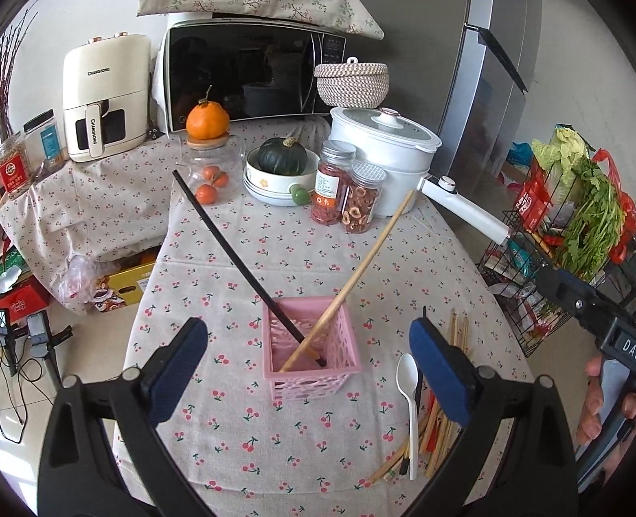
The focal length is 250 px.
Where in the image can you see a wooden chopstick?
(359, 271)

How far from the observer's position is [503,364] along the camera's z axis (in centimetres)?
28.6

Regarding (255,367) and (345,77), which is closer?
(255,367)

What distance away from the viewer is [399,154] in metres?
0.386

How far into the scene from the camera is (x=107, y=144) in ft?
1.194

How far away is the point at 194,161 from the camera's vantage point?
0.394 meters

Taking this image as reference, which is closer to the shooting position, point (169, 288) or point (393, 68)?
point (169, 288)

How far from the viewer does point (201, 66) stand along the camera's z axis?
0.356m

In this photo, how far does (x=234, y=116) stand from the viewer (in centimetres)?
49.3

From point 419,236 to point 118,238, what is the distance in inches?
27.45

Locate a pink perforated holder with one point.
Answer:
(312, 353)

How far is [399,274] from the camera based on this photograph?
40.2 centimetres

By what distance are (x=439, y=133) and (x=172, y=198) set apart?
27.82 inches

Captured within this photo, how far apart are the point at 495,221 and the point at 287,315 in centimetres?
41.4

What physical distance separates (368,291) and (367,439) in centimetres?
21.3

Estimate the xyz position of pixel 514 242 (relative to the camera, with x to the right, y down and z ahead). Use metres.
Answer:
(0.461, -0.033, 0.452)

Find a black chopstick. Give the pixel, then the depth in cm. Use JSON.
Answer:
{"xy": [236, 263], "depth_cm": 18.4}

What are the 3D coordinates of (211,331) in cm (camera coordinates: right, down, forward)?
(-13.2, 9.2, 28.4)

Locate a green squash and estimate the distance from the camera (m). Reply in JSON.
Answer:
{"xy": [281, 170], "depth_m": 0.441}

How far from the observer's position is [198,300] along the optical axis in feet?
1.006

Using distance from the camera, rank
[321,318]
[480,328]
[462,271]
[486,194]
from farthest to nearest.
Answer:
[486,194] → [462,271] → [480,328] → [321,318]
